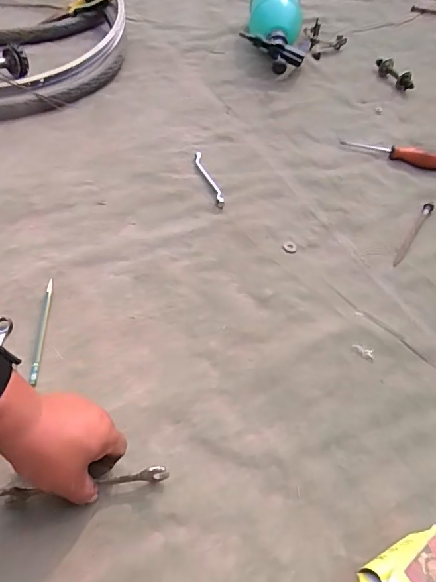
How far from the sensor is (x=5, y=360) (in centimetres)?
33.6

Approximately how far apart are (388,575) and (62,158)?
0.73m

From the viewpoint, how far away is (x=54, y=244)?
63.4 cm

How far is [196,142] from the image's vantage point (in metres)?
0.81

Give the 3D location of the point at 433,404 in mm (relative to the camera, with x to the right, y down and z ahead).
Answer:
(257, 136, 520)

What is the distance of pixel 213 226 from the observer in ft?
2.24

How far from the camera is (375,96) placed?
3.066 feet

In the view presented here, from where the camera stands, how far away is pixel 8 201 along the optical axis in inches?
26.69

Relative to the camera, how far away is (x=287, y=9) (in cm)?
95.6

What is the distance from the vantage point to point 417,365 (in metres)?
0.56

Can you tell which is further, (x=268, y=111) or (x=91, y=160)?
(x=268, y=111)

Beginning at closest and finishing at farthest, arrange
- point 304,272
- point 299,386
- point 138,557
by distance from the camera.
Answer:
point 138,557
point 299,386
point 304,272

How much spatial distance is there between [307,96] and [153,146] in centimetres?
36.3

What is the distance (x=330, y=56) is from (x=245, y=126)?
376 millimetres

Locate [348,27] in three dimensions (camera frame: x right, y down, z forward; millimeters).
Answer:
(323, -651, 1076)

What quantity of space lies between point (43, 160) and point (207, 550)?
642mm

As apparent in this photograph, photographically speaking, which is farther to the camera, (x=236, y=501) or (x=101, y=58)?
(x=101, y=58)

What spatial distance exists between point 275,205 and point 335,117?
288mm

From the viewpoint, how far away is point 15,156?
2.444ft

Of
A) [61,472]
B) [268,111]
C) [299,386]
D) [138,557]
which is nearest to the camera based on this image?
[61,472]

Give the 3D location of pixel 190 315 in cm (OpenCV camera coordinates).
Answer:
(-3.7, 3.2, 57.8)

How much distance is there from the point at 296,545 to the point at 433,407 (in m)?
0.23

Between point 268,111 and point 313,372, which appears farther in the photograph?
point 268,111
